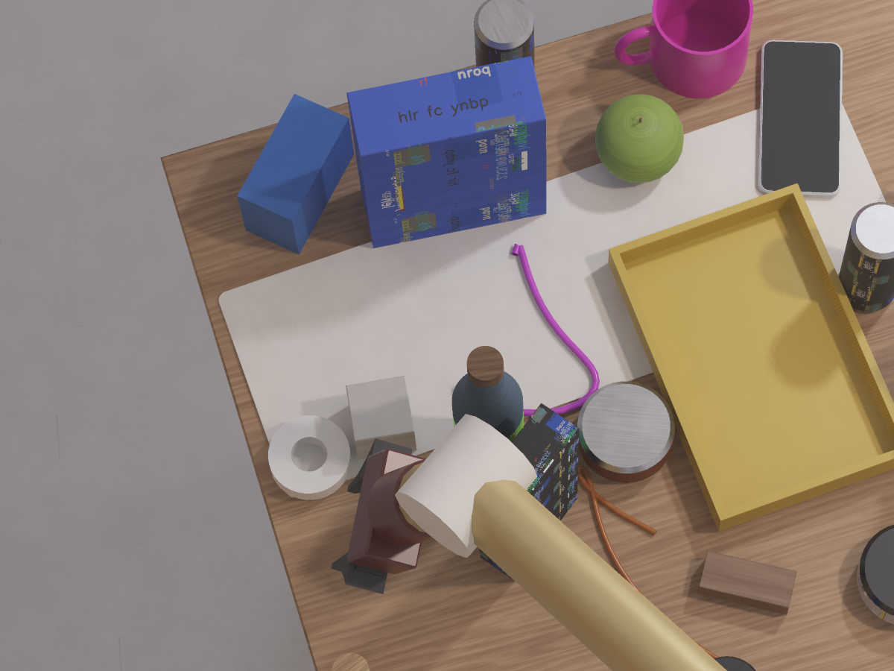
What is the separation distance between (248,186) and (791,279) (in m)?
0.492

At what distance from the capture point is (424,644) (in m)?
2.637

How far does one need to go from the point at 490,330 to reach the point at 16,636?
1031 millimetres

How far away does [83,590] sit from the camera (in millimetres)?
3556

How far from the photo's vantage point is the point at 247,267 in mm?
2765

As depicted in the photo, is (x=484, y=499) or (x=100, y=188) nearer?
(x=484, y=499)

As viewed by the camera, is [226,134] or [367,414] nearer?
[367,414]

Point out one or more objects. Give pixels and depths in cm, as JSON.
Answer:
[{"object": "tray", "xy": [758, 356], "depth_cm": 271.3}, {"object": "can", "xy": [870, 259], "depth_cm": 261.1}]

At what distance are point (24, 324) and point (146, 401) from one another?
7.10 inches

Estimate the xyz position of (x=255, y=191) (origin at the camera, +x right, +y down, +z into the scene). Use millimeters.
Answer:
(-169, -127, 2704)

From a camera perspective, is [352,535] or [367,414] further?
[367,414]

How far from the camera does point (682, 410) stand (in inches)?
104.99

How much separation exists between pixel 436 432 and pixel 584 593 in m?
0.526

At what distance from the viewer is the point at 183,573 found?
140.15 inches

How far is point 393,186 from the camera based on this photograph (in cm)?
264.5

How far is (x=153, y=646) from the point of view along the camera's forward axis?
3.531 m

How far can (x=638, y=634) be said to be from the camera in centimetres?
217.3

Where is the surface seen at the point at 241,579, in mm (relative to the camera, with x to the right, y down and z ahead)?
(-238, 283, 3555)
